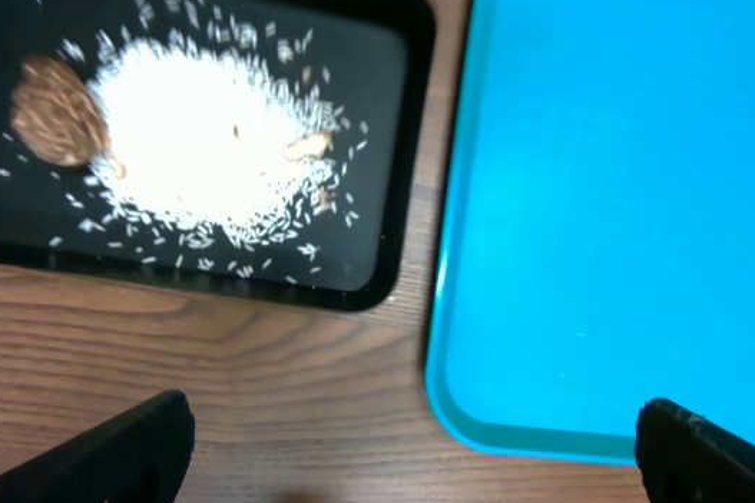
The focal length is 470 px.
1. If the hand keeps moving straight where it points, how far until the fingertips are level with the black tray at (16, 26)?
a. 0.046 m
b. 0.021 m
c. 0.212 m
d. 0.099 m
c
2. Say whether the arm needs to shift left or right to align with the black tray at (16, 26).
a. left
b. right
a
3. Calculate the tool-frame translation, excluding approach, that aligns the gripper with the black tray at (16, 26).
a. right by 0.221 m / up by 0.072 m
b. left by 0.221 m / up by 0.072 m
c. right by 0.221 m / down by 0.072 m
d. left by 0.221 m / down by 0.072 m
b
